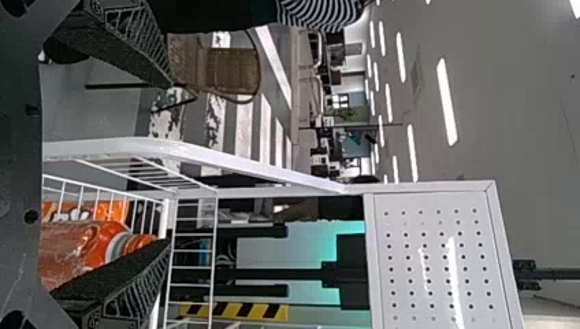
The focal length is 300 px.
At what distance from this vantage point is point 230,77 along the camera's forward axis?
1.848 metres

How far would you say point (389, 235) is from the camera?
439 mm

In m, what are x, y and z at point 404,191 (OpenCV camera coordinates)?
(0.173, 0.042, 0.449)

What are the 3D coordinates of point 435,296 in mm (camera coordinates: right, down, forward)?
(201, 184, 405)

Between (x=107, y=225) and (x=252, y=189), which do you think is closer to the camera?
(x=107, y=225)

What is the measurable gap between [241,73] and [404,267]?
165.3 cm

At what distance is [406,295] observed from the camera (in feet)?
1.351

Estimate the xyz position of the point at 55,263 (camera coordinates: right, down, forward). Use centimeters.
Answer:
(-20.2, 8.7, 25.3)

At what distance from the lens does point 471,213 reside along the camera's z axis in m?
0.425

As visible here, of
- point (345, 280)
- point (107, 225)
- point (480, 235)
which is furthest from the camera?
point (345, 280)

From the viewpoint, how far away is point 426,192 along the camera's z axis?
0.444 meters

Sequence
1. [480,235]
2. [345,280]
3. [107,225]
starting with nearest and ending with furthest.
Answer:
[107,225] → [480,235] → [345,280]

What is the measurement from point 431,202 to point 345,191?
0.127m

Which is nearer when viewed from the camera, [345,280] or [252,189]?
[252,189]

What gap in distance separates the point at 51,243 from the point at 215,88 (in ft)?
5.588

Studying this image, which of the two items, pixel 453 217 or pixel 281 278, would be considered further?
pixel 281 278

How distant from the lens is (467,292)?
405 mm

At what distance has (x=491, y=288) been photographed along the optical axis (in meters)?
0.396

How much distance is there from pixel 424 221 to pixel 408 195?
44 millimetres

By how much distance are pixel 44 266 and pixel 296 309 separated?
6.447 feet

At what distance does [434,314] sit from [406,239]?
0.104 m

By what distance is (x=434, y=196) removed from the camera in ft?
1.443

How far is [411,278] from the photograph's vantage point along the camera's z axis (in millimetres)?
416
